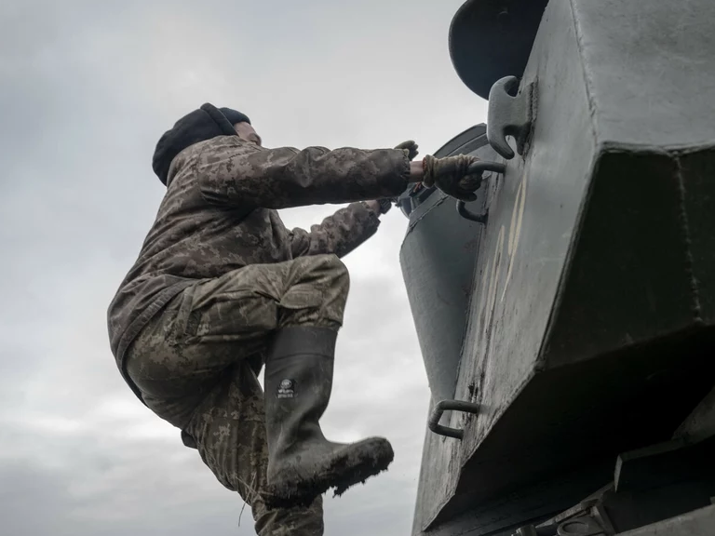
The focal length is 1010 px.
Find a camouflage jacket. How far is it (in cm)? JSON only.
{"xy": [249, 217], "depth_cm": 259.7}
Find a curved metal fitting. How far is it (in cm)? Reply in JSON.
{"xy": [508, 116], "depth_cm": 184.9}
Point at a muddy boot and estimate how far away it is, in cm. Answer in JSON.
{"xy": [300, 424], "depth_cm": 220.0}
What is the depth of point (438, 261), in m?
2.937
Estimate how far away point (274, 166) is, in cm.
235.9
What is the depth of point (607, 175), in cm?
140.1
